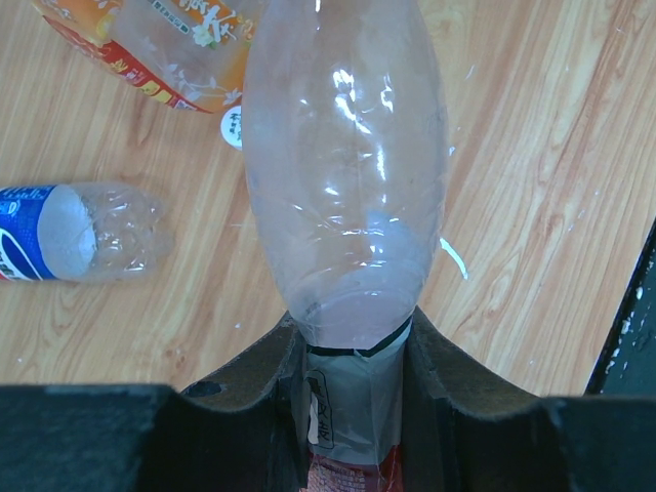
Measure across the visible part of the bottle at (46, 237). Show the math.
Actual size ≈ 6.3 cm
Edge pixels: (46, 186), (46, 279)
Size in the image = 279 - 186 = 93 px
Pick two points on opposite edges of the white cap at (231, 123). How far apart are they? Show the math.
Actual size ≈ 2.5 cm
Edge pixels: (231, 108), (231, 145)
Size in the image = 145 - 108 = 37 px
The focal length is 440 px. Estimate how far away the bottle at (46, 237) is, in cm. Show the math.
Depth = focal length × actual size / size in the image = 440 × 6.3 / 93 = 29.8 cm
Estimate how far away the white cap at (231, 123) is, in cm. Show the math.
Depth = focal length × actual size / size in the image = 440 × 2.5 / 37 = 29.7 cm
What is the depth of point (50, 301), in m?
0.340
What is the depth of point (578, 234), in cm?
28.8
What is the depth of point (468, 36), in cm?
29.7
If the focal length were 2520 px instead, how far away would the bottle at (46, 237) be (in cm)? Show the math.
Depth = focal length × actual size / size in the image = 2520 × 6.3 / 93 = 170.7 cm
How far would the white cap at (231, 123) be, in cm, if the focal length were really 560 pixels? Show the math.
Depth = focal length × actual size / size in the image = 560 × 2.5 / 37 = 37.8 cm
